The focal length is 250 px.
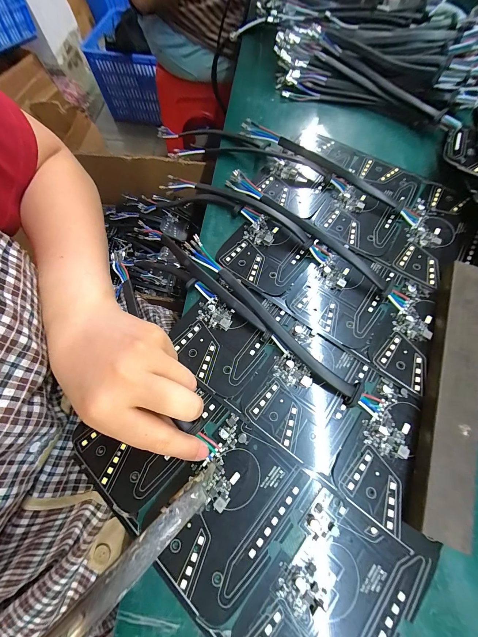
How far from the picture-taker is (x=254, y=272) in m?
0.233

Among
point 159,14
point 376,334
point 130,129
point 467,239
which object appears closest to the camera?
point 376,334

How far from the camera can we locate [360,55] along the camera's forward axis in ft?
1.040

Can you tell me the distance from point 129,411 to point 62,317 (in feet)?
0.281

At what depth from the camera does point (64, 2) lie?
3.851 feet

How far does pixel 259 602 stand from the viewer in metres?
0.150

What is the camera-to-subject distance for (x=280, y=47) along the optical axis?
328 millimetres

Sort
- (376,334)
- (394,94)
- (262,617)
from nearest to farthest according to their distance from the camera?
(262,617) < (376,334) < (394,94)

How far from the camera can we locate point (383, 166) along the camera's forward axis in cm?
29.1

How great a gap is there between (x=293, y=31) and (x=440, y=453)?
49.9cm

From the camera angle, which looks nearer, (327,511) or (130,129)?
(327,511)

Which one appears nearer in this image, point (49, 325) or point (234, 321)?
point (49, 325)

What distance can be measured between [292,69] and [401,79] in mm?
136

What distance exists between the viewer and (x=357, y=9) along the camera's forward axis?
1.138 feet

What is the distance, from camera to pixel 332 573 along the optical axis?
0.156 meters

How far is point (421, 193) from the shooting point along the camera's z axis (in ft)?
0.902

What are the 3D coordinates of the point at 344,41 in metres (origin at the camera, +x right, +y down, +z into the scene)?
(0.136, -0.358, 0.324)

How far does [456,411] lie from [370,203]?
0.680ft

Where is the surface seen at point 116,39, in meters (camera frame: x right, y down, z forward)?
(-0.494, -1.122, 1.008)

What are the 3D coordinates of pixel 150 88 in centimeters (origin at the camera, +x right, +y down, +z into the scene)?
(-39.3, -102.6, 111.6)

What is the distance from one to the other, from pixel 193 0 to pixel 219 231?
769mm

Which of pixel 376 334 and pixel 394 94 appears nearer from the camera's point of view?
pixel 376 334

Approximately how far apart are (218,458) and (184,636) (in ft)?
0.302
